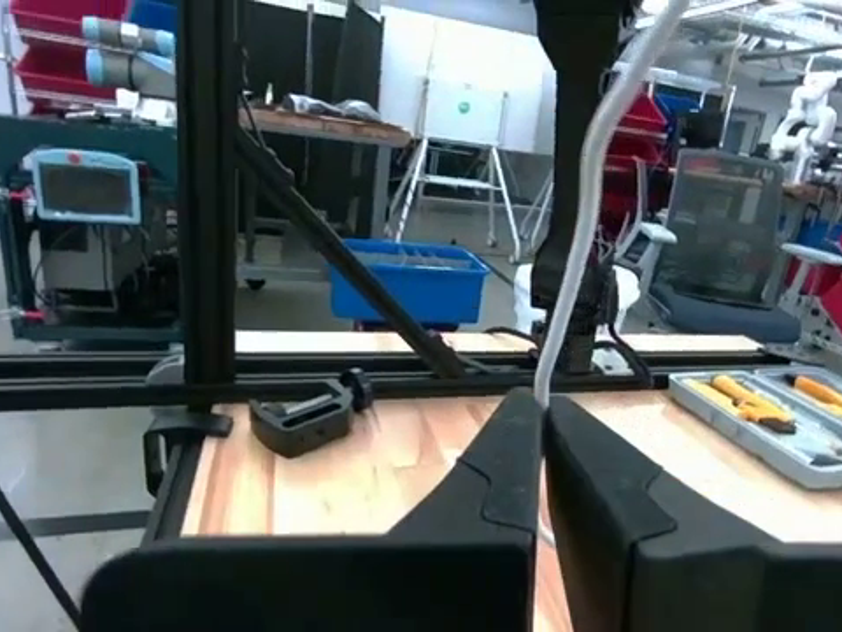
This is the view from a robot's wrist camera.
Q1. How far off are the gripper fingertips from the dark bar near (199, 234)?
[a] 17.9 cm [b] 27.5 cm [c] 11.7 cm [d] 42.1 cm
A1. [d]

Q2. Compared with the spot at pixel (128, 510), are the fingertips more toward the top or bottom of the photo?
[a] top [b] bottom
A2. [a]

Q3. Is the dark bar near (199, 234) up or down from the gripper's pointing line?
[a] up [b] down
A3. [b]

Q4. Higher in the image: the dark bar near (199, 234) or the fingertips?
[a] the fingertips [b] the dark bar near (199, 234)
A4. [b]

